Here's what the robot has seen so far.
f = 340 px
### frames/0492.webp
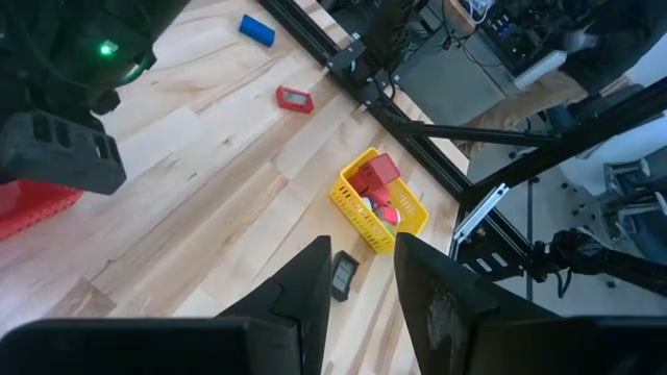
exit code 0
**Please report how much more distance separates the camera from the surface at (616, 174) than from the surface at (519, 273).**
275.8 centimeters

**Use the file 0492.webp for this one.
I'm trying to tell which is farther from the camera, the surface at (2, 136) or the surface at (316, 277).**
the surface at (2, 136)

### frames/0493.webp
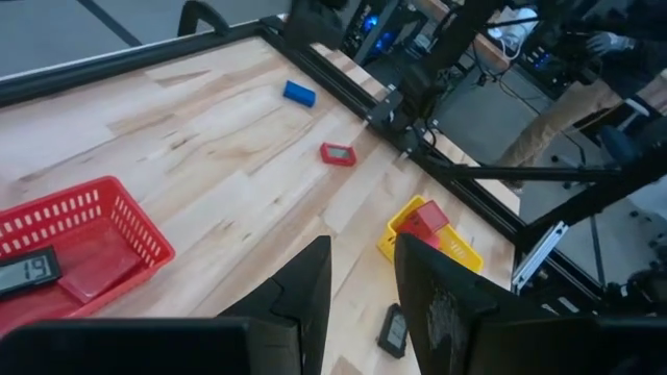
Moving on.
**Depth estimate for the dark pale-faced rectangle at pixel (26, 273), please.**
30.0 centimeters

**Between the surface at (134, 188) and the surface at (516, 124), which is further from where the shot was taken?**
the surface at (516, 124)

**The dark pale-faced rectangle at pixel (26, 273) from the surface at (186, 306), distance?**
14.1 centimeters

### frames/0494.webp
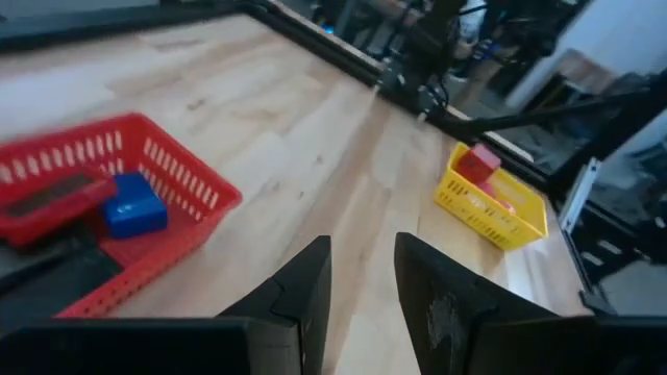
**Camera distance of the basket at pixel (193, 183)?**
26.0 centimeters

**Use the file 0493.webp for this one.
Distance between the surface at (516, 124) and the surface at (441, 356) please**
393.8 centimeters

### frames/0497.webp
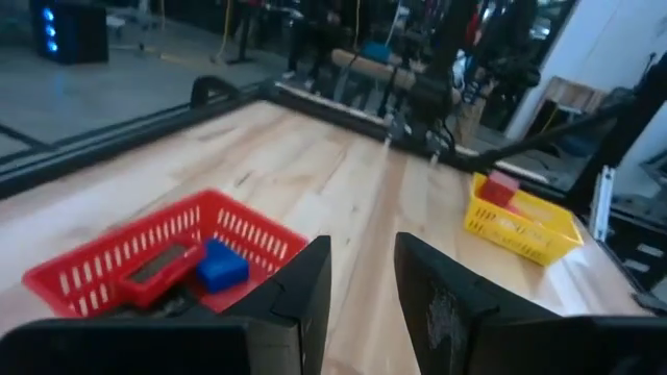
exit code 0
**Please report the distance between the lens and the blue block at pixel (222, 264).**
27.3 centimeters

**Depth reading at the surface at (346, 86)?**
236.4 centimeters

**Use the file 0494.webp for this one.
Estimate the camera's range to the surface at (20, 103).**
29.0 centimeters

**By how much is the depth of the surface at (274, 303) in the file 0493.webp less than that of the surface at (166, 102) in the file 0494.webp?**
31.5 centimeters

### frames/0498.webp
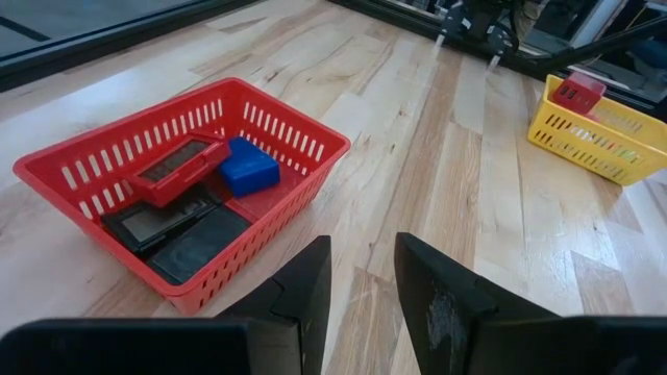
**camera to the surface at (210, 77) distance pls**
36.7 centimeters

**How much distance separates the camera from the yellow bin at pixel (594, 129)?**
38.1 centimeters

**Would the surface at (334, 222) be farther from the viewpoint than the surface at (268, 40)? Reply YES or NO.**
NO

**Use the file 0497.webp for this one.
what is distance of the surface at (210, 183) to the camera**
42.8 centimeters

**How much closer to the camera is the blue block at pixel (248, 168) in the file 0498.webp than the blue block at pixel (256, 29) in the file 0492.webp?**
37.8 centimeters

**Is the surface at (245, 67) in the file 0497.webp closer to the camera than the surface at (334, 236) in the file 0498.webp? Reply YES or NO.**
NO

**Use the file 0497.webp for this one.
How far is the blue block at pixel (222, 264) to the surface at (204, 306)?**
3.5 centimeters

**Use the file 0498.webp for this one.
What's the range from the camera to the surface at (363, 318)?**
21.1 centimeters

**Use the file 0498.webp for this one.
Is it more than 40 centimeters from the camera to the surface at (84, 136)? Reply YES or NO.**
NO

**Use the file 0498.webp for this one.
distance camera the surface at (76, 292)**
18.2 centimeters

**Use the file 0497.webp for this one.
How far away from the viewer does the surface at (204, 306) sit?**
25.2 centimeters

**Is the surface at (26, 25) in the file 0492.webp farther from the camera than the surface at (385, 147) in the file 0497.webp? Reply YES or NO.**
NO

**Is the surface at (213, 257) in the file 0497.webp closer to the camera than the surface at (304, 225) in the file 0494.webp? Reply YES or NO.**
YES

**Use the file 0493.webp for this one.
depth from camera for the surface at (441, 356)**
7.2 centimeters

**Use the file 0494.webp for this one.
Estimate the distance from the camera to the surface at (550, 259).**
50.5 centimeters

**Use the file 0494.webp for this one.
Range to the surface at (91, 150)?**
24.1 centimeters

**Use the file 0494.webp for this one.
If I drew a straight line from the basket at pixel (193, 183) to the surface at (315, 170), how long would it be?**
17.2 centimeters

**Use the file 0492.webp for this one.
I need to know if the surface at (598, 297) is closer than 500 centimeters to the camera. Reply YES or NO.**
YES

